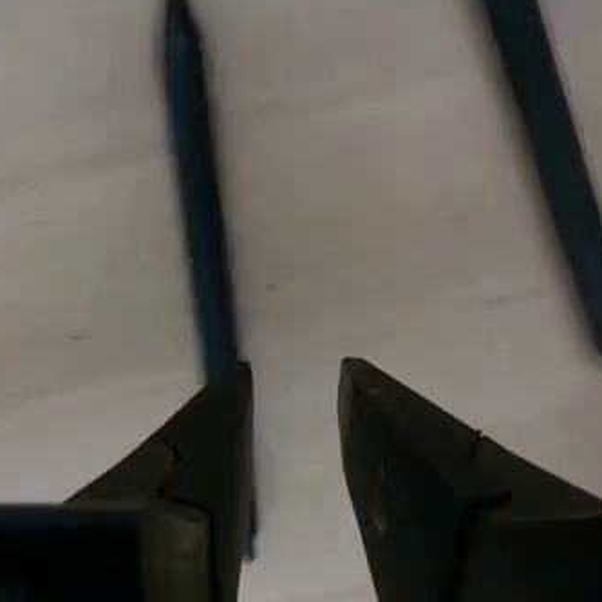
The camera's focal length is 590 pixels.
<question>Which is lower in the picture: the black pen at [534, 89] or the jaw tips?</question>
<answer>The jaw tips.</answer>
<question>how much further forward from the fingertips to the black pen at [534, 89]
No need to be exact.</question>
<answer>4 cm.</answer>
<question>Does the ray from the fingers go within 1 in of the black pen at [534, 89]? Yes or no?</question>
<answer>No.</answer>
